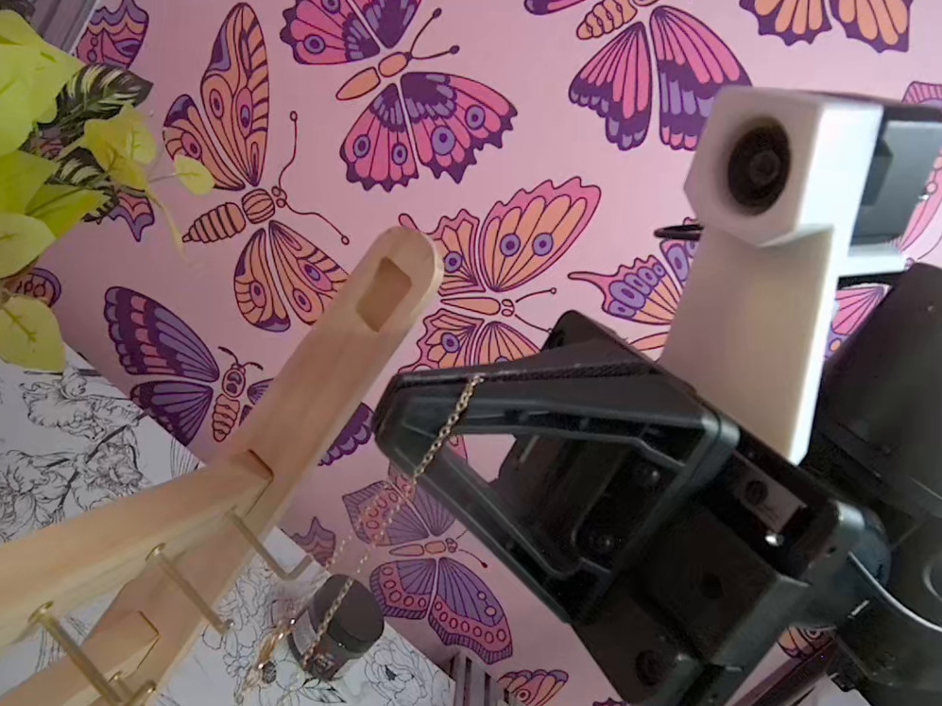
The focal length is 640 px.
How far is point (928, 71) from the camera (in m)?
0.55
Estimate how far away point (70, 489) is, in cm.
54.3
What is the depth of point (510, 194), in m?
0.63
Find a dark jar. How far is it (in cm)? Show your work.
Pixel: (355, 628)
Edges: (309, 603), (360, 654)
Size in pixels = √((360 - 309)² + (654 - 603)²) = 72 px
Real size ≈ 6.3 cm
Depth = focal length · real size / size in pixels = 640 · 6.3 / 72 = 56.0 cm
